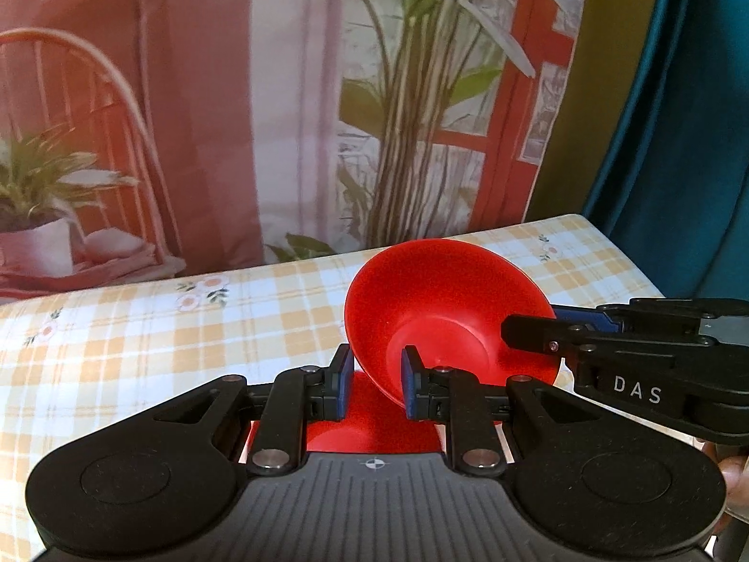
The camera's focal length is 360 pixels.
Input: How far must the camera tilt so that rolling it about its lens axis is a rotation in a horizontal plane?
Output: 47°
